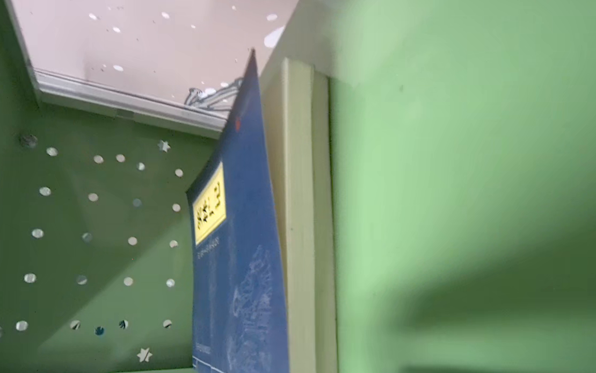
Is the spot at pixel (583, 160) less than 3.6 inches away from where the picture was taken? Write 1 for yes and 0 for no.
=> 1
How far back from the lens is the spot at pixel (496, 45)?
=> 3.0 inches.
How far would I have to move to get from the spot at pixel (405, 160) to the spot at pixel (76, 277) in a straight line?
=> 10.5 inches.
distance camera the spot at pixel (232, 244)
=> 7.3 inches.
